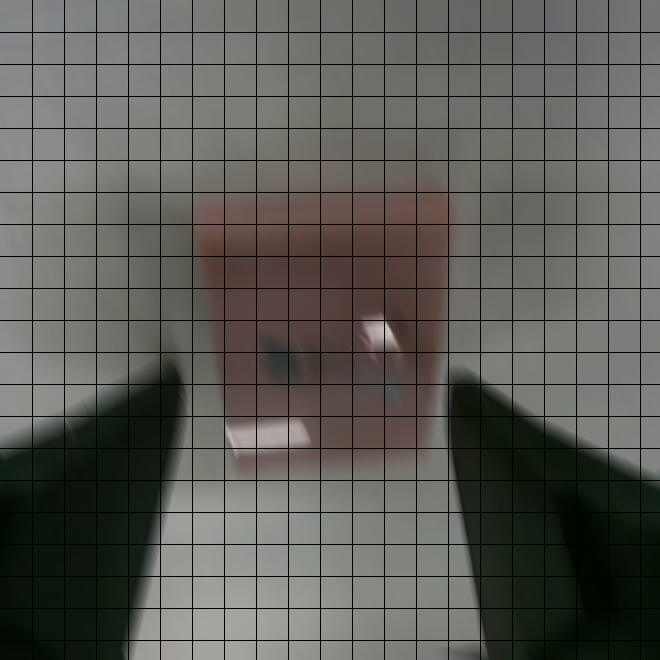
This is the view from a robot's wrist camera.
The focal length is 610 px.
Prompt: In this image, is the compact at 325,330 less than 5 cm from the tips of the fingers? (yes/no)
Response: yes

